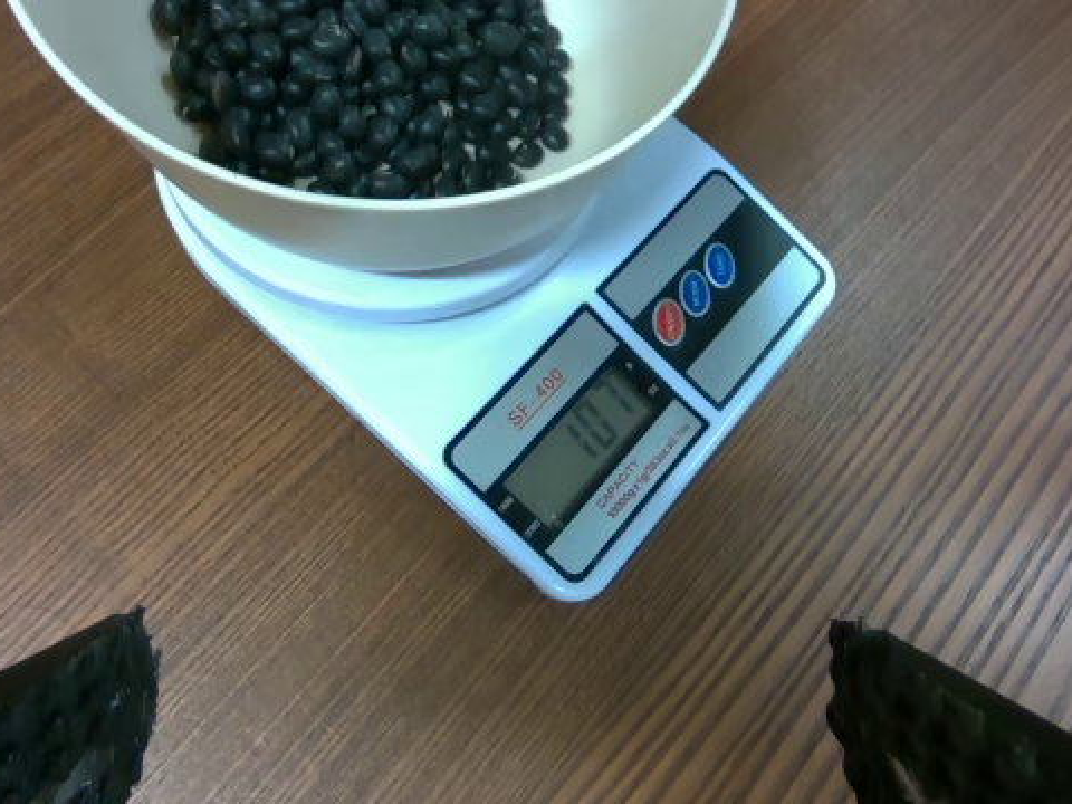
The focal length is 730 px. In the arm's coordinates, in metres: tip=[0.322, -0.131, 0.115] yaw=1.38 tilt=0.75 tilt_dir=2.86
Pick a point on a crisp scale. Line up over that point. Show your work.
Crisp scale: at (554, 371)
Spot straight below the gripper: (465, 638)
Gap right in the picture ~ 0.023 m
Gap up in the picture ~ 0.079 m
Picture right, in the arm's axes = (cos(yaw), sin(yaw)) = (cos(1.38), sin(1.38)) = (0.190, 0.982)
Picture up, in the arm's axes = (-sin(yaw), cos(yaw)) = (-0.982, 0.190)
Move = gap right * picture right + gap up * picture up = 0.023 * (0.190, 0.982) + 0.079 * (-0.982, 0.190) = (-0.073, 0.038) m
New position = tip + move = (0.322, -0.131) + (-0.073, 0.038) = (0.249, -0.093) m
Distance to move = sqrt((-0.073)**2 + 0.038**2) = 0.082 m
Lined up already (within 0.02 m)? 0.082 >= 0.02, so no
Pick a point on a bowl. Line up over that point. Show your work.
Bowl: at (644, 43)
Spot straight below the gripper: (465, 638)
Gap right in the picture ~ 0.043 m
Gap up in the picture ~ 0.163 m
Picture right, in the arm's axes = (cos(yaw), sin(yaw)) = (cos(1.38), sin(1.38)) = (0.190, 0.982)
Picture up, in the arm's axes = (-sin(yaw), cos(yaw)) = (-0.982, 0.190)
Move = gap right * picture right + gap up * picture up = 0.043 * (0.190, 0.982) + 0.163 * (-0.982, 0.190) = (-0.152, 0.073) m
New position = tip + move = (0.322, -0.131) + (-0.152, 0.073) = (0.170, -0.058) m
Distance to move = sqrt((-0.152)**2 + 0.073**2) = 0.169 m
Lined up already (within 0.02 m)? 0.169 >= 0.02, so no
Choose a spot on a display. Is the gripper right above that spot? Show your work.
Display: at (588, 438)
Spot straight below the gripper: (465, 638)
Gap right in the picture ~ 0.034 m
Gap up in the picture ~ 0.060 m
Picture right, in the arm's axes = (cos(yaw), sin(yaw)) = (cos(1.38), sin(1.38)) = (0.190, 0.982)
Picture up, in the arm's axes = (-sin(yaw), cos(yaw)) = (-0.982, 0.190)
Move = gap right * picture right + gap up * picture up = 0.034 * (0.190, 0.982) + 0.060 * (-0.982, 0.190) = (-0.052, 0.045) m
New position = tip + move = (0.322, -0.131) + (-0.052, 0.045) = (0.270, -0.086) m
Distance to move = sqrt((-0.052)**2 + 0.045**2) = 0.069 m
Lined up (within 0.02 m)? 0.069 >= 0.02, so no
